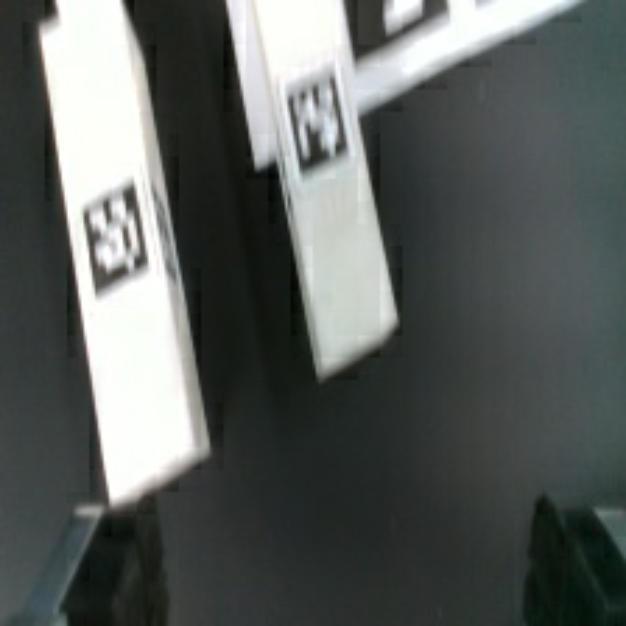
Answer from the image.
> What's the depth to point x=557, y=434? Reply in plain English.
The range from the camera to point x=557, y=434 is 0.196 metres.
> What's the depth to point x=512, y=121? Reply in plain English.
The range from the camera to point x=512, y=121 is 0.210 metres.
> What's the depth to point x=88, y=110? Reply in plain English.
The range from the camera to point x=88, y=110 is 0.171 metres.
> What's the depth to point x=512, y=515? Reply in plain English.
The range from the camera to point x=512, y=515 is 0.191 metres.
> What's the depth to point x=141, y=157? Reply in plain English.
The range from the camera to point x=141, y=157 is 0.170 metres.
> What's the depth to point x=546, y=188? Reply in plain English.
The range from the camera to point x=546, y=188 is 0.207 metres.
